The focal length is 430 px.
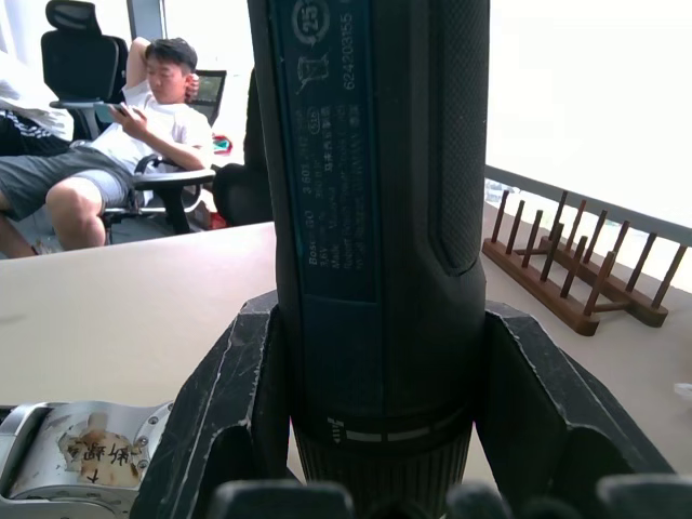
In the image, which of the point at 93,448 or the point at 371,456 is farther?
the point at 93,448

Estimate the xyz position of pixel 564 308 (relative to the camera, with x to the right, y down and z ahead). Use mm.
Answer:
(249, 63, 478)

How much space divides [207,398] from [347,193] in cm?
3.6

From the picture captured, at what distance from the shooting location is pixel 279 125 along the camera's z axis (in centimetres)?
6.3

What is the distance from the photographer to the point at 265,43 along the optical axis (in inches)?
2.37

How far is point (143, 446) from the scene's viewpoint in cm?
20.7

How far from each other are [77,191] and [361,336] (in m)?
1.539

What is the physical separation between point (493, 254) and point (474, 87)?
58.6 cm

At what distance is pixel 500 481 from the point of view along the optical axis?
7.5cm

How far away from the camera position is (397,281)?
0.064 meters

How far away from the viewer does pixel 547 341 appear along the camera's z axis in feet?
0.231

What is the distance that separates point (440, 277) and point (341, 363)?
2.2 centimetres

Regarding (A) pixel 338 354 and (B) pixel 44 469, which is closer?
(A) pixel 338 354

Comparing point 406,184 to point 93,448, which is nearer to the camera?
point 406,184

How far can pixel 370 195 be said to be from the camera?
6.1cm

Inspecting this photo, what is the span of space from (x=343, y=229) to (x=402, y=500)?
52 millimetres

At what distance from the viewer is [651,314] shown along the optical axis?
0.484 meters

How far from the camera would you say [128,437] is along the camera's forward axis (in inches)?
8.16

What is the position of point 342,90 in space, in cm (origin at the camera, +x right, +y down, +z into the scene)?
(-0.1, -2.2, 5.8)

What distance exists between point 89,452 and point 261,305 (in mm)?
173

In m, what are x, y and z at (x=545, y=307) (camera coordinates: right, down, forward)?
(0.238, 0.065, 0.504)
